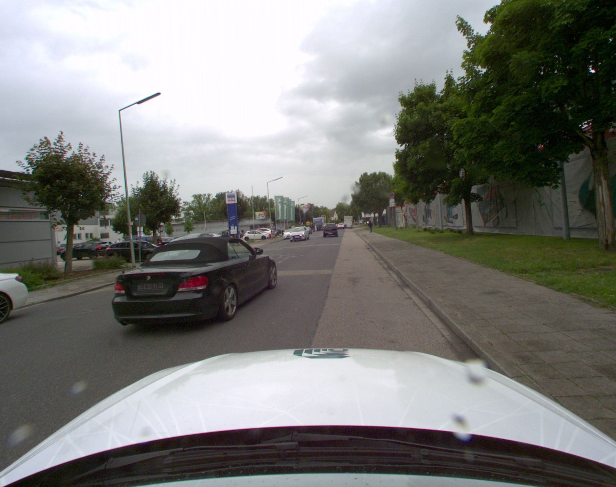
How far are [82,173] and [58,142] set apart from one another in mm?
1747

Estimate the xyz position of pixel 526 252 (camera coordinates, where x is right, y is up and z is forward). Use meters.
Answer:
(6.41, -0.24, 9.73)

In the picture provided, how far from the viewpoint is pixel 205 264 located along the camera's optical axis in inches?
208

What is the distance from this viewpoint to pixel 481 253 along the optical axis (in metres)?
10.9

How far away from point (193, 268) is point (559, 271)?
287 inches

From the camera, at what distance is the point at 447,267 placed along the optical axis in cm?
930

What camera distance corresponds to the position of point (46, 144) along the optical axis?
15.5 metres

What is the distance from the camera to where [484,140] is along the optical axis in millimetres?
9749

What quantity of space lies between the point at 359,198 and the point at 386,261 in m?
50.1

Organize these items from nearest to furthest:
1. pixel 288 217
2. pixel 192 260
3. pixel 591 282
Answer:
pixel 192 260 < pixel 591 282 < pixel 288 217

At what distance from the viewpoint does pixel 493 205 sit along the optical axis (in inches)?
780

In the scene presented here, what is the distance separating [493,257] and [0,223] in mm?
21321

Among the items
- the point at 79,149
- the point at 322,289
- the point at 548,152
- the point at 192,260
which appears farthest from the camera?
the point at 79,149

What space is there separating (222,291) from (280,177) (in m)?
44.8

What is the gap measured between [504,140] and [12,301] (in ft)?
48.6

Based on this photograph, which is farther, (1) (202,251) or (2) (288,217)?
(2) (288,217)

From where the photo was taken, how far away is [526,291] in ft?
19.2

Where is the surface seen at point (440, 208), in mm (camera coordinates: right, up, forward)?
(11290, 2968, 28232)

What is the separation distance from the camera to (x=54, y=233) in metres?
19.6

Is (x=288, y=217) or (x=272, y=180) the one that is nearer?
(x=272, y=180)

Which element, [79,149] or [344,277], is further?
[79,149]

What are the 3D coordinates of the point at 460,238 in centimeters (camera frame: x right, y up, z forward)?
(787, 25, 1712)

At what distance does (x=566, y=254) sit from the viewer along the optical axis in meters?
8.81
